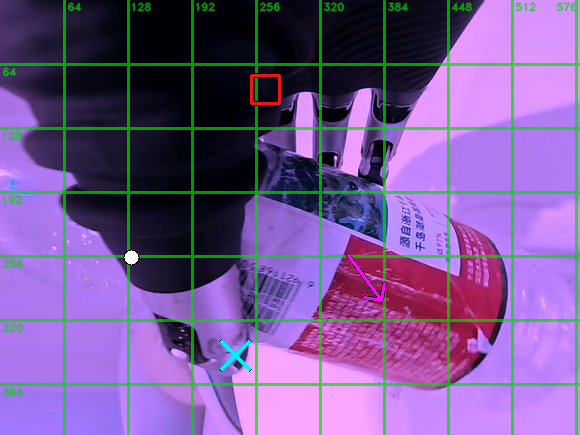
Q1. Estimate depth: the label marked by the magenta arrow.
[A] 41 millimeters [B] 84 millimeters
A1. [B]

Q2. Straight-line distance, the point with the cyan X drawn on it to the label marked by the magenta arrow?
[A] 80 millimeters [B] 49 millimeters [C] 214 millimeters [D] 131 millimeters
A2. [B]

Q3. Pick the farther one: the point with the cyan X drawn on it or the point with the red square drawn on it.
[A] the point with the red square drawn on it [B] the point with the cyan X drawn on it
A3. [B]

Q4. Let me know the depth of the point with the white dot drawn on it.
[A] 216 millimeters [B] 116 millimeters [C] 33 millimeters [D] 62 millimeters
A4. [D]

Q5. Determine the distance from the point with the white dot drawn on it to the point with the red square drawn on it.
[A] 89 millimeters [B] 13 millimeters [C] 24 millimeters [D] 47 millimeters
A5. [D]

